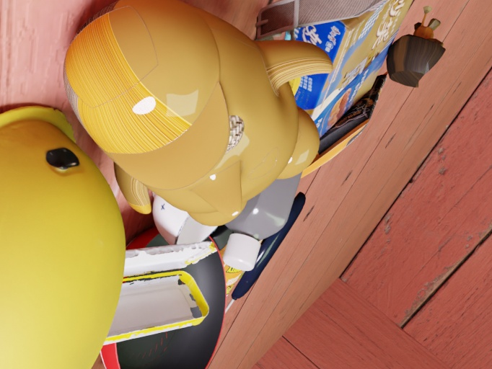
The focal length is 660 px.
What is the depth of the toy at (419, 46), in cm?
79.4
